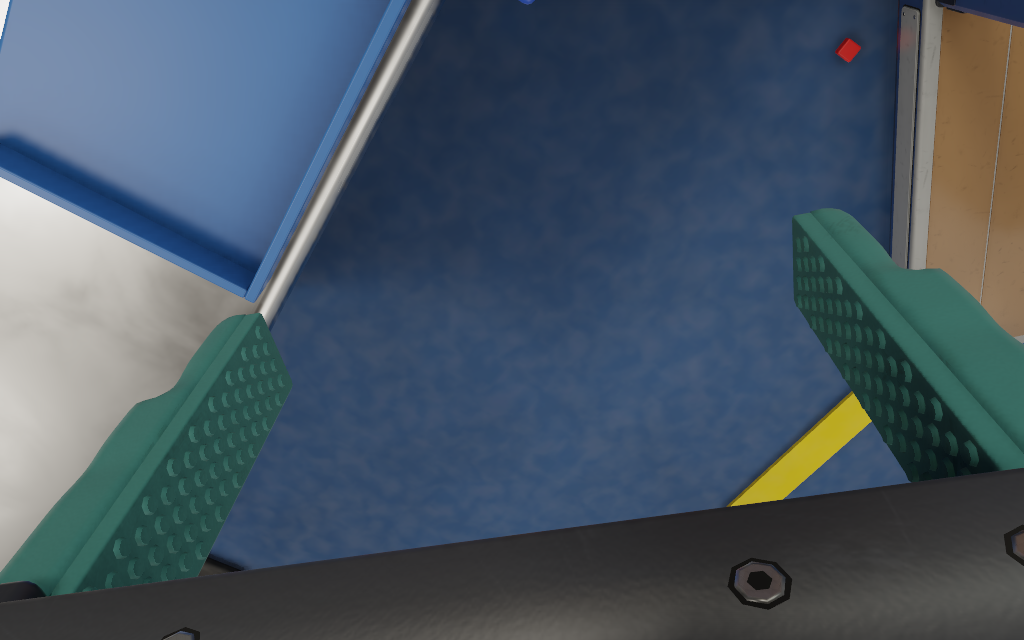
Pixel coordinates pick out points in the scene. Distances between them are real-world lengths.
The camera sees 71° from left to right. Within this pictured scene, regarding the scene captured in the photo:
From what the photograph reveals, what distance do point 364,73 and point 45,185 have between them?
0.475ft

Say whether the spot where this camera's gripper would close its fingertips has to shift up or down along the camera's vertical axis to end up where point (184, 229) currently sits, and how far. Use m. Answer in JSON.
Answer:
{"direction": "up", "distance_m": 0.037}

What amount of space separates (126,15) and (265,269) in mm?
109

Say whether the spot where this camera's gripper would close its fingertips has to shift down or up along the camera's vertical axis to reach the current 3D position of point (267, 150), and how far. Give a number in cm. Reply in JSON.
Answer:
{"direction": "up", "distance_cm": 6.8}

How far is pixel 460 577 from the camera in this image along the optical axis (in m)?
0.06

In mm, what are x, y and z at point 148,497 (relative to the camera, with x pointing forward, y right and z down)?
(108, -55, 27)

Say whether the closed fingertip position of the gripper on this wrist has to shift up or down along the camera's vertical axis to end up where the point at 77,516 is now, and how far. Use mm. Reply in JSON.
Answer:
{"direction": "down", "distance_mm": 31}

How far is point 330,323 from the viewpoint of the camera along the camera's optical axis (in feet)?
4.43

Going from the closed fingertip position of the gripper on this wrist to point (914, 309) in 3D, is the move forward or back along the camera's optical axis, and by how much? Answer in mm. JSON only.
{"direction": "back", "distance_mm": 49}

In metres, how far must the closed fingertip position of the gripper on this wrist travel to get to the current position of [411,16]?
0.18

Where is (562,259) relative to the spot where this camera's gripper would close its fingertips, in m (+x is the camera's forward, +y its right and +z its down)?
(1.120, 0.087, -0.104)

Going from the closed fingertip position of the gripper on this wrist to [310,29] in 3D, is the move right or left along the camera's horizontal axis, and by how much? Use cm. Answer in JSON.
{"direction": "left", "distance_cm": 8.0}

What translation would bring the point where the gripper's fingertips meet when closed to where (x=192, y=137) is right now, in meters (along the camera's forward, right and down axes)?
(0.145, -0.135, -0.073)

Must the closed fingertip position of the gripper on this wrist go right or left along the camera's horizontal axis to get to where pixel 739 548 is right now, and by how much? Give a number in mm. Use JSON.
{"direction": "right", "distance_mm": 17}

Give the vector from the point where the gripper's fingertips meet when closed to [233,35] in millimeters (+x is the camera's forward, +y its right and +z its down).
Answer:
(124, -110, -107)

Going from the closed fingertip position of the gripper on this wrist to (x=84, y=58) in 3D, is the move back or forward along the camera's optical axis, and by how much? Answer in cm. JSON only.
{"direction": "forward", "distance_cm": 13.0}

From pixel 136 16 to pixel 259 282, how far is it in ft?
0.37

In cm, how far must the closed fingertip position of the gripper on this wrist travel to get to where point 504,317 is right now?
118.4

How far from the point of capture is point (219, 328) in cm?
15.0

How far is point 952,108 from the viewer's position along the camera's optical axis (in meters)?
0.97
